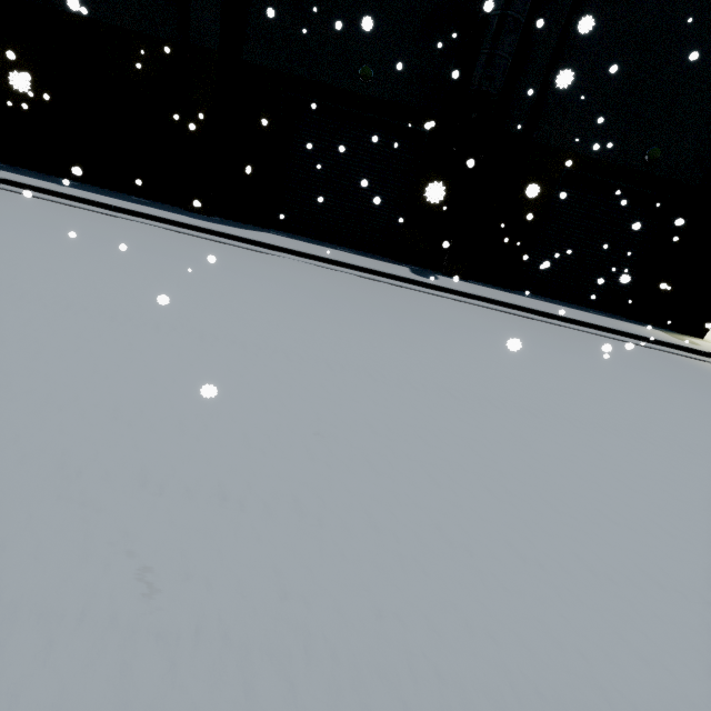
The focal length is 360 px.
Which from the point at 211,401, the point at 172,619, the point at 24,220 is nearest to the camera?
the point at 172,619

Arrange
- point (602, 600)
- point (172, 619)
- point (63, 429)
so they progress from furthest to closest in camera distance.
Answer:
point (63, 429), point (602, 600), point (172, 619)

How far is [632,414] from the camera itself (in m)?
6.41

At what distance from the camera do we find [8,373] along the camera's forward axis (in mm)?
3590

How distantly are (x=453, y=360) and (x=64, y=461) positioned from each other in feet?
18.9

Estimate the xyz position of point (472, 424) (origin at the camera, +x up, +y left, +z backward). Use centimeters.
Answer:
(-94, -158, -479)

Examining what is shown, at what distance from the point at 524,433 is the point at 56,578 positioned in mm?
4964

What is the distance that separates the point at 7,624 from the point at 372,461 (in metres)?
2.72

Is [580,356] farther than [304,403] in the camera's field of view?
Yes

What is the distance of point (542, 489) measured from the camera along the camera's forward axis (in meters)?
3.93

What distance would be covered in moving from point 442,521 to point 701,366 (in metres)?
13.0

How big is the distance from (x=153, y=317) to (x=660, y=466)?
7685 millimetres

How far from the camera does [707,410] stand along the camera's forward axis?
758cm

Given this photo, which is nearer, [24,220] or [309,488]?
[309,488]

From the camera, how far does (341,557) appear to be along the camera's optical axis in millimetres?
2656

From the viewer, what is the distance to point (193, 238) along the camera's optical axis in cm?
1068

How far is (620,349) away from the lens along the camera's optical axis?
10719mm

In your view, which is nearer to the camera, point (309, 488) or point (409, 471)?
point (309, 488)

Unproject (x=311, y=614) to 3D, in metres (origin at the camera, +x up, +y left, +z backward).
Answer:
(-1.64, 0.28, -2.25)

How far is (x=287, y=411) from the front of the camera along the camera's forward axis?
4105mm

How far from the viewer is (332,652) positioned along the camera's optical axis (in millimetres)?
2107

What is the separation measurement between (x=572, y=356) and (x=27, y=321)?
1057 cm

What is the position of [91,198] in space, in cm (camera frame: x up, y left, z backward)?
(486, 816, -1100)
